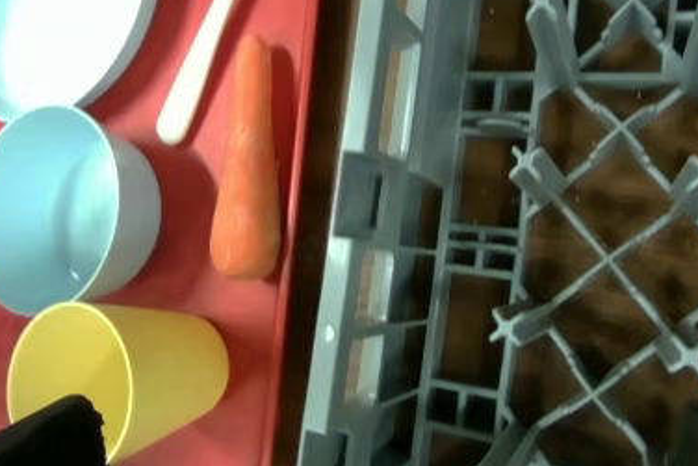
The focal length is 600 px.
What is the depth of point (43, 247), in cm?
37.7
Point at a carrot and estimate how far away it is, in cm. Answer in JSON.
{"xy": [245, 229], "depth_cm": 29.6}
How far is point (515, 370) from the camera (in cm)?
26.6
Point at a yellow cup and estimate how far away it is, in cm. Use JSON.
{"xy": [134, 357], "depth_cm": 25.5}
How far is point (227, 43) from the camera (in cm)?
35.1
